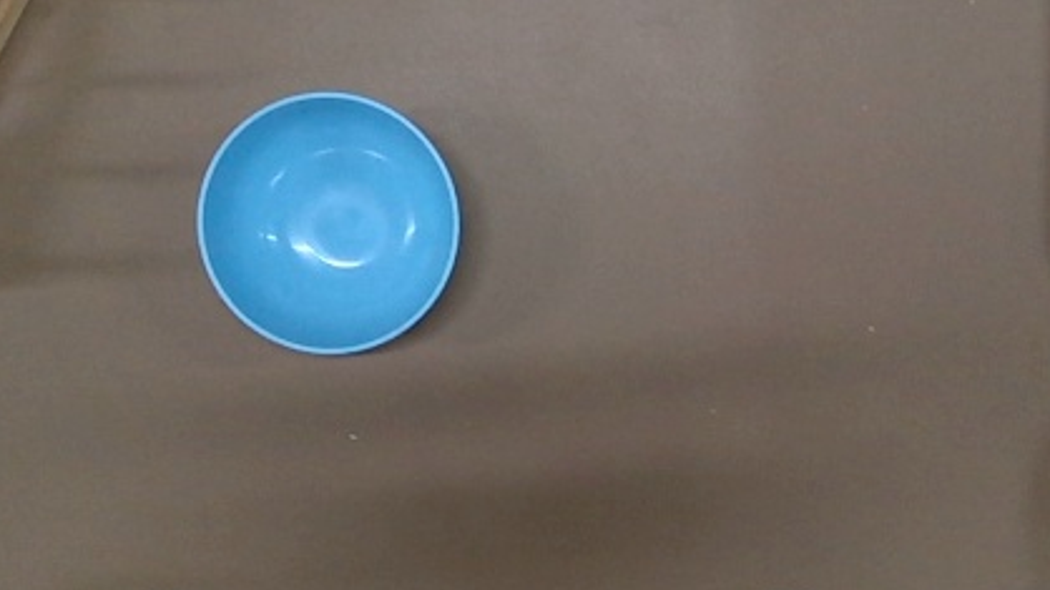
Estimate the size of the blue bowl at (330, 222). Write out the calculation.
True span: about 13.5 cm
Edge pixels: (197, 224), (460, 224)
Span in the image = 460 - 197 = 263 px
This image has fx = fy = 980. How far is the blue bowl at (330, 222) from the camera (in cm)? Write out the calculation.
Distance from the camera = focal length * true span / span in the image = 980 * 13.5 / 263 = 50.3 cm
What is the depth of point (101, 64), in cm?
54.2
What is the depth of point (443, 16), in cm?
54.2
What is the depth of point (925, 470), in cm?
55.8
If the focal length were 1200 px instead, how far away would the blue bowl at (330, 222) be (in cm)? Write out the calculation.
Distance from the camera = focal length * true span / span in the image = 1200 * 13.5 / 263 = 61.6 cm
